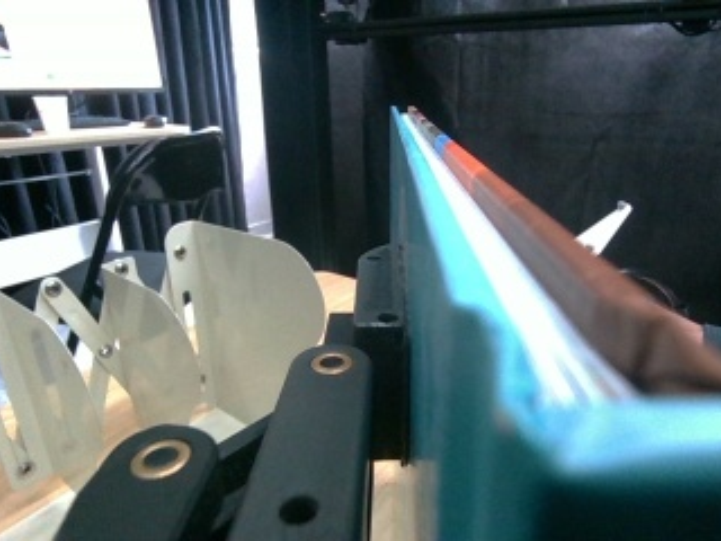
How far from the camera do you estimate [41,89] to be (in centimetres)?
162.0

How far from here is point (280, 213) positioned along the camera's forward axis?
1.657m

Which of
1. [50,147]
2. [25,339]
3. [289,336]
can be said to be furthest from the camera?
[50,147]

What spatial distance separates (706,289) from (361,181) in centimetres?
106.0

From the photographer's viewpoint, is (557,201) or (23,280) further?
(23,280)

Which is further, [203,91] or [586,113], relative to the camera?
[203,91]

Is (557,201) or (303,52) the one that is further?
(303,52)

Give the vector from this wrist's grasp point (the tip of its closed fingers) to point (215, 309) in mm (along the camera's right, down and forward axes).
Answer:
(-130, 24, 282)

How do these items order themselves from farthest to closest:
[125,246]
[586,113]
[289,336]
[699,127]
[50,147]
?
[125,246]
[50,147]
[586,113]
[699,127]
[289,336]

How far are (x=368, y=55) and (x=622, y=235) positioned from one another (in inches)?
36.78

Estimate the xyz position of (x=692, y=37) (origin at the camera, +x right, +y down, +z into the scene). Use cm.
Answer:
(67.9, -47.7, 96.4)

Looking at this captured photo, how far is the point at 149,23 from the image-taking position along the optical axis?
1.816 metres

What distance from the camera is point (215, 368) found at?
0.419 m

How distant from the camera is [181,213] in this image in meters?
2.436

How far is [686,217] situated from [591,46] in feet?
1.462

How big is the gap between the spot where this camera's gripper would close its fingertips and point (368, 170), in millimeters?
1599

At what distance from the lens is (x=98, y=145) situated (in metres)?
1.463

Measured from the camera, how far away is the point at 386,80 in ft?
4.997

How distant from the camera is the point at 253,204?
2704 mm

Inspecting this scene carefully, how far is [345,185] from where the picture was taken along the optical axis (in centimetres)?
168.9

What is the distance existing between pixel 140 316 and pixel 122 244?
2136mm

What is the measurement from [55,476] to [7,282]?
63.69 inches

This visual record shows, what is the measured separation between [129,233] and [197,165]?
1.326m

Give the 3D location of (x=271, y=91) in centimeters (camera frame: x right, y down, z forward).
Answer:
(-27.3, -55.4, 152.5)

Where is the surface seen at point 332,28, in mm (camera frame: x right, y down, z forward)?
(-83, -727, 1471)

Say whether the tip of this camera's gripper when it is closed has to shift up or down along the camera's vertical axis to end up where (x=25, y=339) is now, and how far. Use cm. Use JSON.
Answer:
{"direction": "down", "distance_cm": 3.2}

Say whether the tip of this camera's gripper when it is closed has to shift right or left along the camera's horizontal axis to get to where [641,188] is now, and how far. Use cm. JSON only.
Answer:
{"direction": "right", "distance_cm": 63.7}
